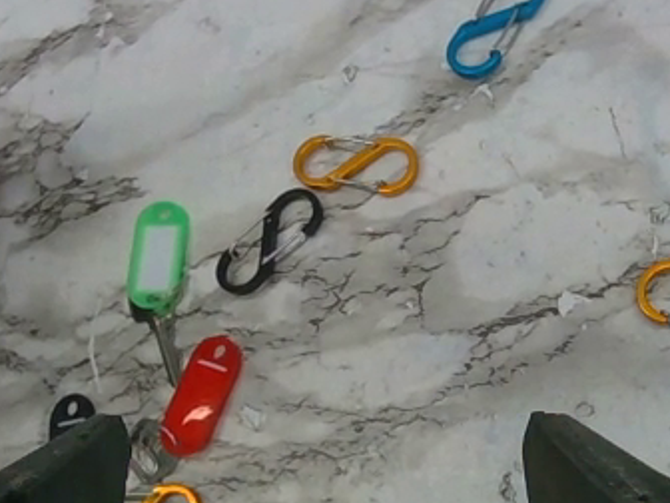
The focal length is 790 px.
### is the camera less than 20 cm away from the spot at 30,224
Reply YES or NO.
NO

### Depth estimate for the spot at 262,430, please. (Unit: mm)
290 mm.

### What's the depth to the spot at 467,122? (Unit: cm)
Roughly 30.3 cm.

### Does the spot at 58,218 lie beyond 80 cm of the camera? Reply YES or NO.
NO

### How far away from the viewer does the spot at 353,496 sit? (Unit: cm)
26.8 cm.

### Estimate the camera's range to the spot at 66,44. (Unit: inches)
Around 15.8 in.

